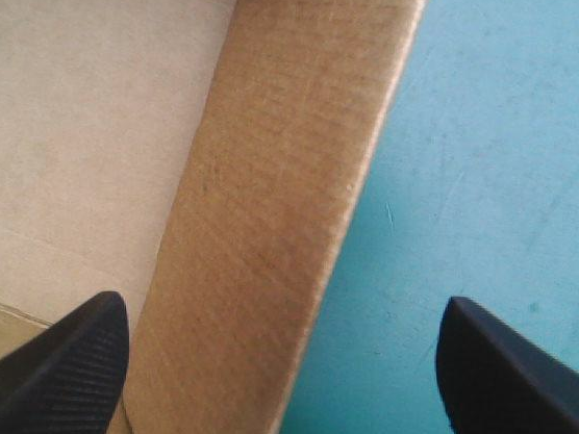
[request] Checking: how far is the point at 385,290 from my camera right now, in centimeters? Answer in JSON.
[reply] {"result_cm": 23.9}
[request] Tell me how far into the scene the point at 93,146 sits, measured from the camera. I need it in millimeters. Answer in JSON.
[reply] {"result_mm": 239}
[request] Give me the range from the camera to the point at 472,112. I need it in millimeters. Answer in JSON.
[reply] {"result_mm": 227}
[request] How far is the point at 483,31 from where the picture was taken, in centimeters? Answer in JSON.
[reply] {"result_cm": 22.2}
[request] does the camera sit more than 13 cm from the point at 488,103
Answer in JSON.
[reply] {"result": true}
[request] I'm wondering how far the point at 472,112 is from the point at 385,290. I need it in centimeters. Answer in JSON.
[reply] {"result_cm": 8.8}
